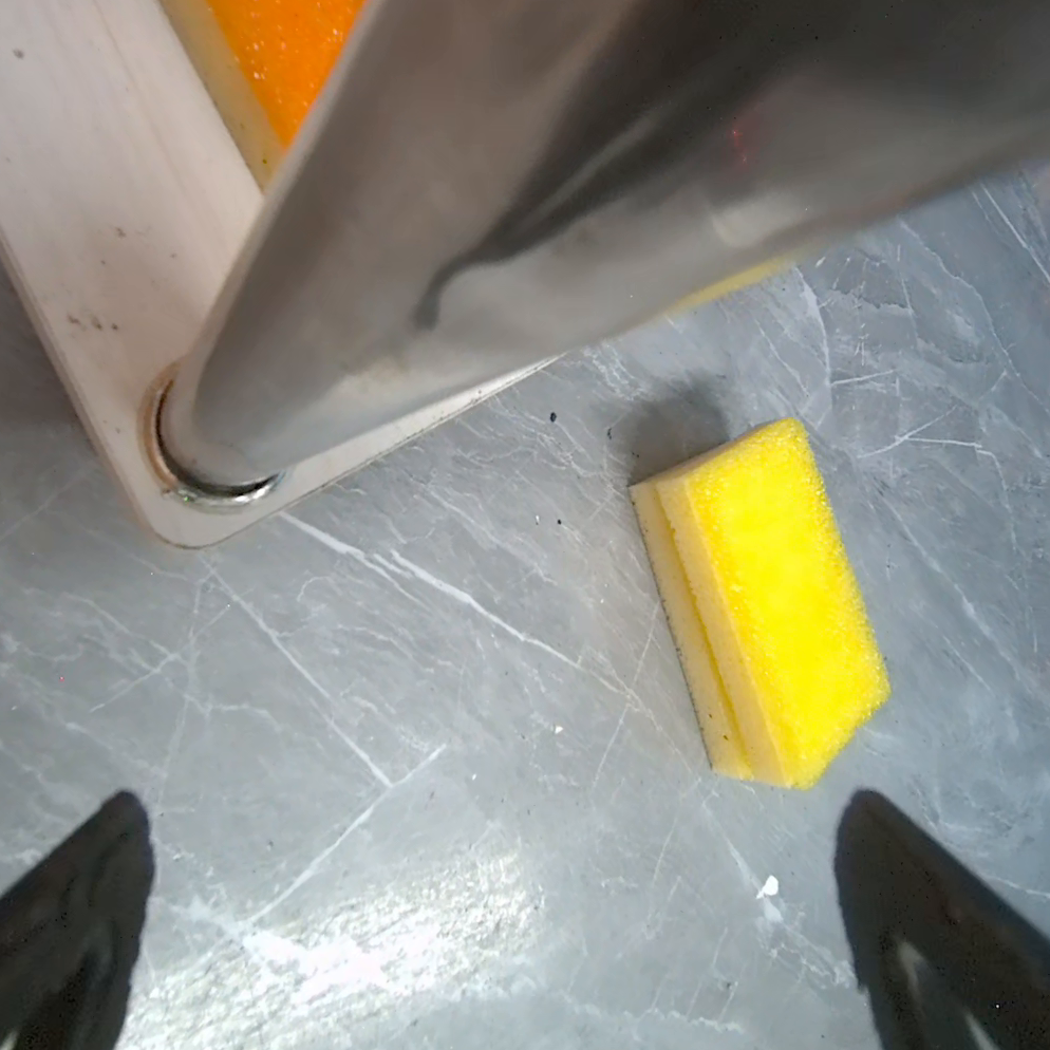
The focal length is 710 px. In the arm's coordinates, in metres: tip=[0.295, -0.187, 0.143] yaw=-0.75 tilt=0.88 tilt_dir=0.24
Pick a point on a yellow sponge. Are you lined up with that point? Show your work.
Yellow sponge: pixel (766, 612)
Where the gripper would land if lowered straight down: (247, 717)
Offset right in the image ≈ 0.174 m
Offset up in the image ≈ 0.026 m
Image right, in the arm's axes = (cos(yaw), sin(yaw)) = (cos(-0.75), sin(-0.75)) = (0.732, -0.682)
Image up, in the arm's axes = (-sin(yaw), cos(yaw)) = (0.682, 0.732)
Move = offset right · image right + offset up · image up = 0.174 · (0.732, -0.682) + 0.026 · (0.682, 0.732) = (0.145, -0.100) m
New position = tip + move = (0.295, -0.187) + (0.145, -0.100) = (0.440, -0.287) m
Distance to move = √(0.145² + (-0.100)²) = 0.176 m
Lined up (within 0.02 m)? 0.176 ≥ 0.02, so no
